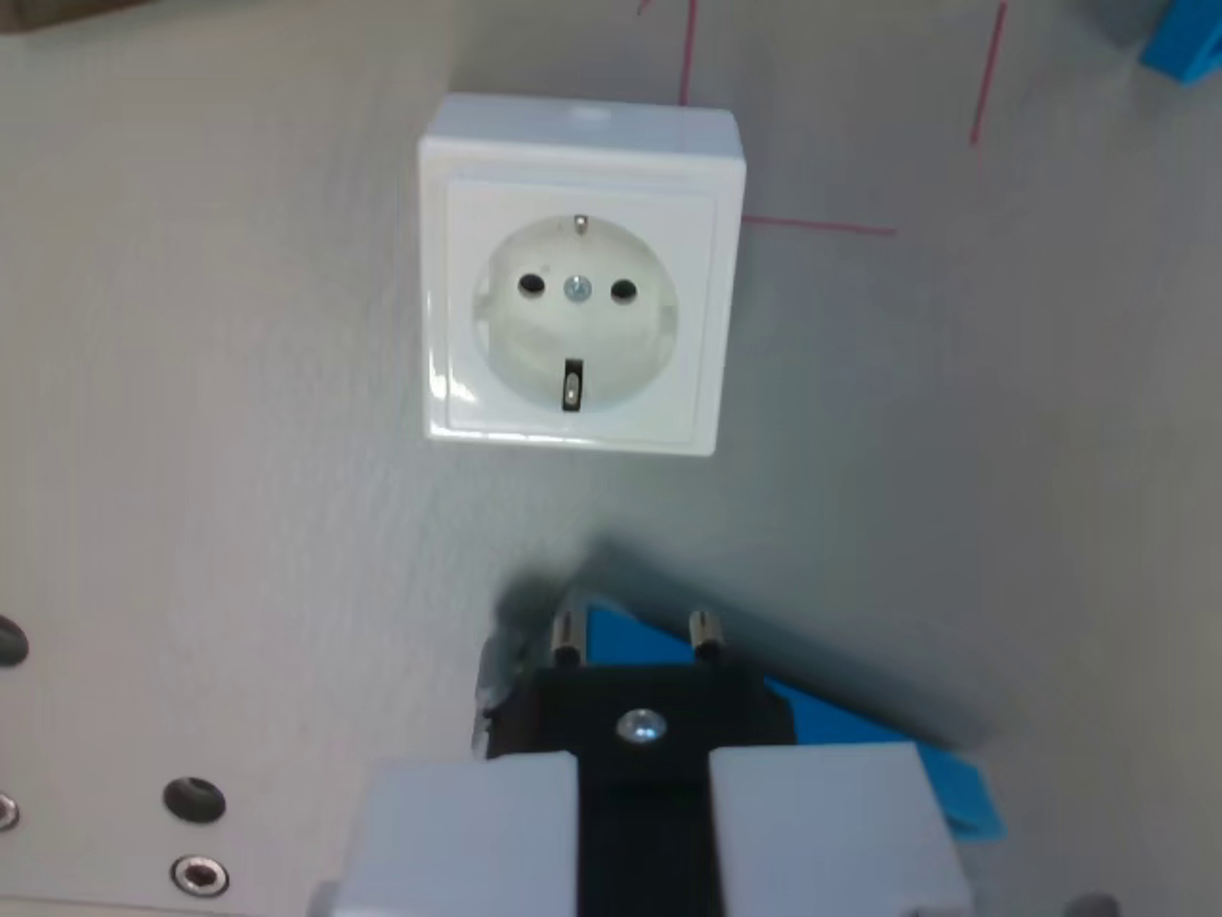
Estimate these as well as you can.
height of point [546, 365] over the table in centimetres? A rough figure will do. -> Its height is 4 centimetres.
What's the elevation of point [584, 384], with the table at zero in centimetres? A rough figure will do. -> Its height is 4 centimetres.
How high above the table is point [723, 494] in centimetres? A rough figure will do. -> It's 0 centimetres up.
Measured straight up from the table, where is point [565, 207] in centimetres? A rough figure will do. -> Its height is 5 centimetres.
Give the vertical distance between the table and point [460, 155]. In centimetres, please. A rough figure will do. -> Its height is 5 centimetres.
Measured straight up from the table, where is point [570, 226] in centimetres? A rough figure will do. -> It's 5 centimetres up.
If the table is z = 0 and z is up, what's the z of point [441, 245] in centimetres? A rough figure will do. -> It's 5 centimetres up.
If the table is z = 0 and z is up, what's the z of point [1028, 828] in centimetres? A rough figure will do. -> Its height is 0 centimetres.
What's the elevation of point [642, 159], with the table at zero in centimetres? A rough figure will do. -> Its height is 5 centimetres.
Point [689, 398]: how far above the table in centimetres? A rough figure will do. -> Its height is 5 centimetres.
